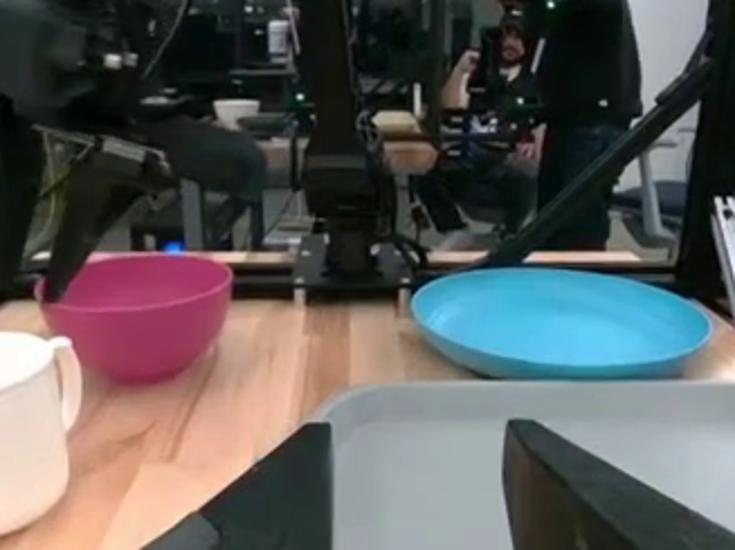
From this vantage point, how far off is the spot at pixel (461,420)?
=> 50.2 centimetres.
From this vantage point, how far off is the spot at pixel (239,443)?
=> 46.9 centimetres.
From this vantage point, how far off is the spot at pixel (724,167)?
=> 73.1 centimetres.
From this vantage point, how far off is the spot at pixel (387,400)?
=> 50.2 centimetres.
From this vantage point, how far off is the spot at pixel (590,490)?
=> 7.9 centimetres.
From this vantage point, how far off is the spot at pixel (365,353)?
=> 61.6 centimetres.
